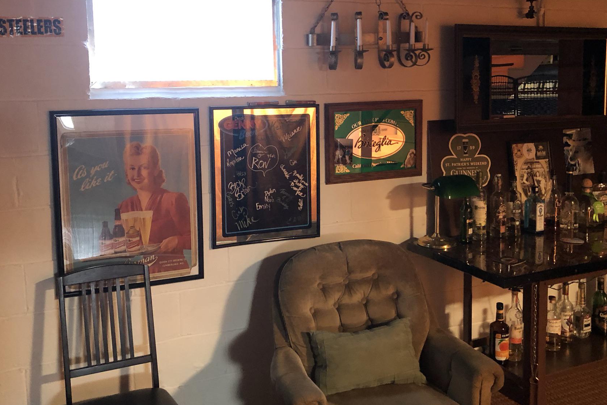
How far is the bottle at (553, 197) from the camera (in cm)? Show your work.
Endpoints: (555, 175), (550, 227)
Physical size ≈ 27.5 cm
Size in pixels = √((555 − 550)² + (227 − 175)²) = 52 px
Focal length ≈ 600 px
Depth = focal length × physical size / size in pixels = 600 × 27.5 / 52 = 317.3 cm
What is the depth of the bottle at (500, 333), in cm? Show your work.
Endpoints: (499, 302), (499, 364)
Physical size ≈ 28.9 cm
Size in pixels = 364 − 302 = 62 px
Depth = focal length × physical size / size in pixels = 600 × 28.9 / 62 = 279.7 cm
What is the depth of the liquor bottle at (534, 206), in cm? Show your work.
Endpoints: (534, 184), (534, 233)
Physical size ≈ 24.5 cm
Size in pixels = 233 − 184 = 49 px
Depth = focal length × physical size / size in pixels = 600 × 24.5 / 49 = 300.0 cm
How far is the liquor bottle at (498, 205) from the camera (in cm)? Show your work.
Endpoints: (497, 173), (499, 237)
Physical size ≈ 31.6 cm
Size in pixels = √((499 − 497)² + (237 − 173)²) = 64 px
Depth = focal length × physical size / size in pixels = 600 × 31.6 / 64 = 296.2 cm
